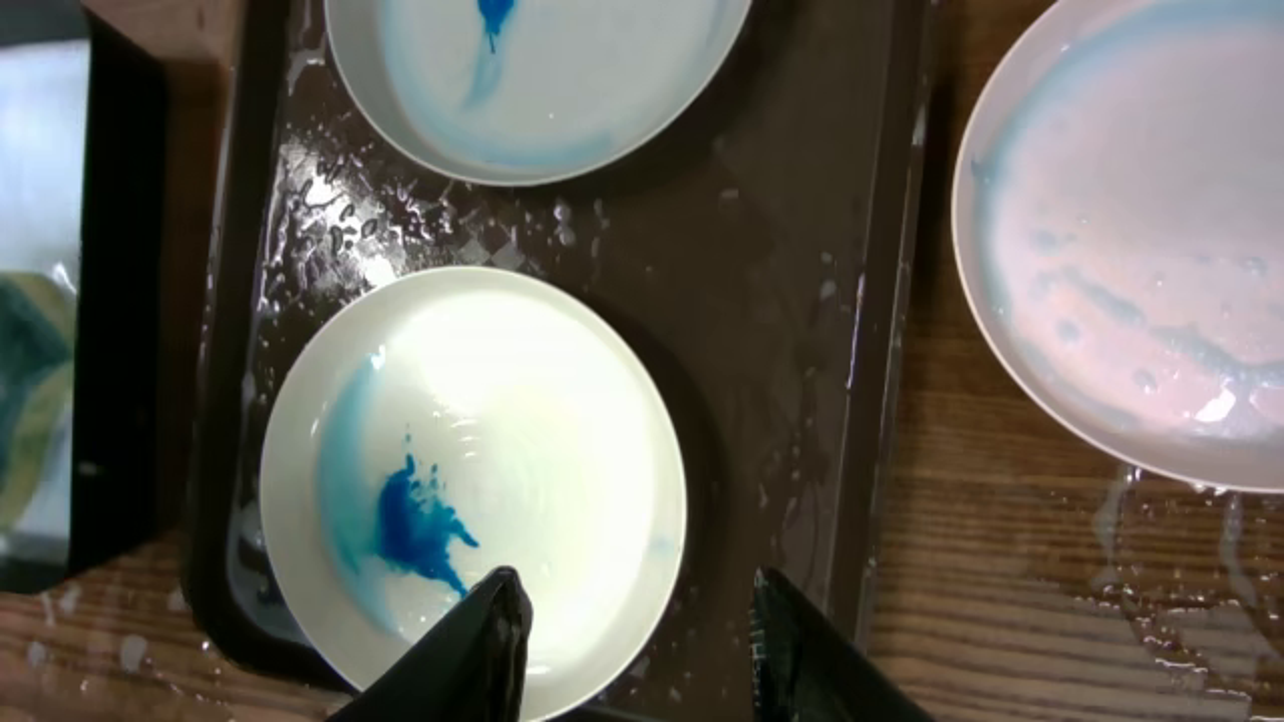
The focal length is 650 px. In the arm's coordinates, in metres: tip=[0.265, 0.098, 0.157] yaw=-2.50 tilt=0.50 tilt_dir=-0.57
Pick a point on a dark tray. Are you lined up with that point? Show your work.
Dark tray: pixel (737, 253)
Going straight down, the gripper lands at: (717, 463)
Error right in the picture ~ 0.008 m
Error up in the picture ~ 0.083 m
Picture right, in the arm's axes = (cos(yaw), sin(yaw)) = (cos(-2.50), sin(-2.50)) = (-0.801, -0.598)
Picture up, in the arm's axes = (-sin(yaw), cos(yaw)) = (0.598, -0.801)
Move = error right * picture right + error up * picture up = 0.008 * (-0.801, -0.598) + 0.083 * (0.598, -0.801) = (0.043, -0.071) m
Goal = tip + move = (0.265, 0.098) + (0.043, -0.071) = (0.308, 0.027) m
Distance to move = sqrt(0.043**2 + (-0.071)**2) = 0.083 m
Lined up (within 0.02 m)? 0.083 >= 0.02, so no
